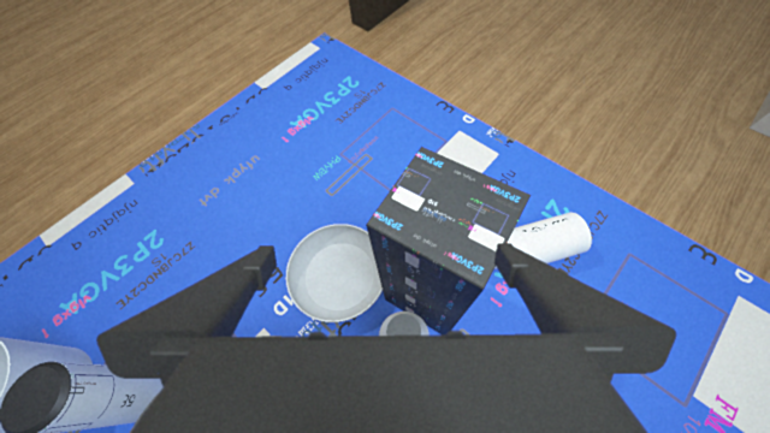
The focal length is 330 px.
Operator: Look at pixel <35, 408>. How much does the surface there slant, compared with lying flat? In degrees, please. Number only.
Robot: 0
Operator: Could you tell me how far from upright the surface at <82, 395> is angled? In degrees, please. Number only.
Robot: 0
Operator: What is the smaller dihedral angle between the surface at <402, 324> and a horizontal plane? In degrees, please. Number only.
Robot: 0
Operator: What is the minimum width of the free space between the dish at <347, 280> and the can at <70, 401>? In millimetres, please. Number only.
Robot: 163
